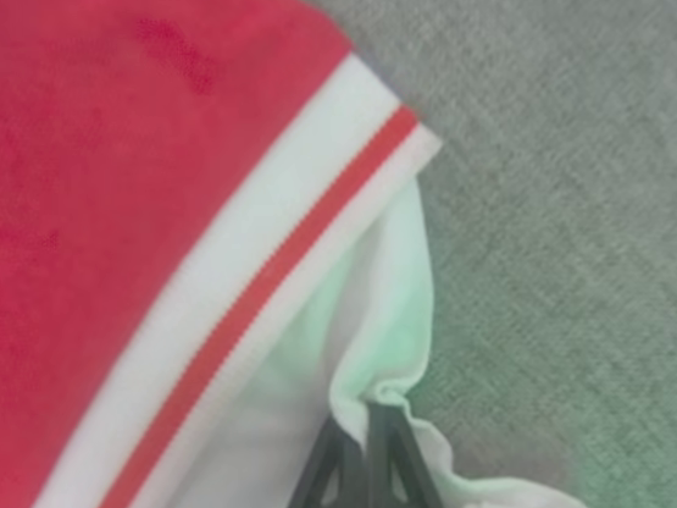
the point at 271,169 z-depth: 103 millimeters.
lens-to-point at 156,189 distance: 103 millimeters.
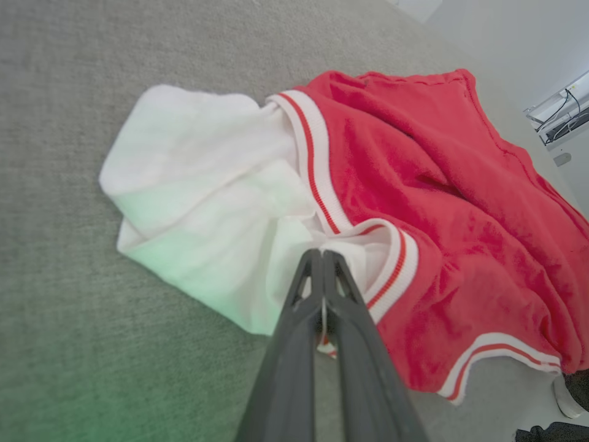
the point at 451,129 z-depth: 245 millimeters.
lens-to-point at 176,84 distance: 136 millimeters.
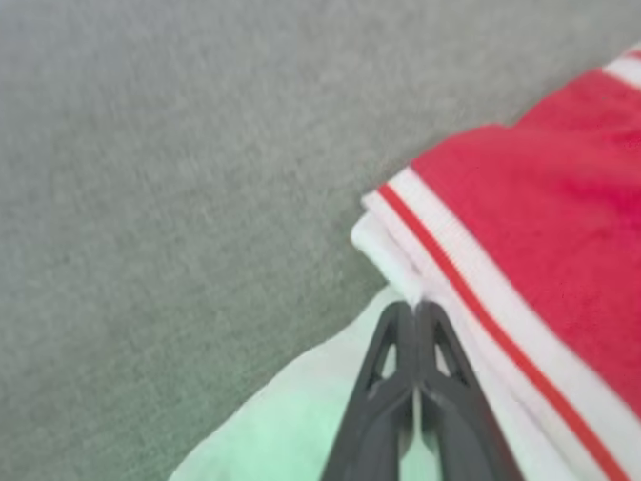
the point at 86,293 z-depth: 164 millimeters.
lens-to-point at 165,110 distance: 182 millimeters.
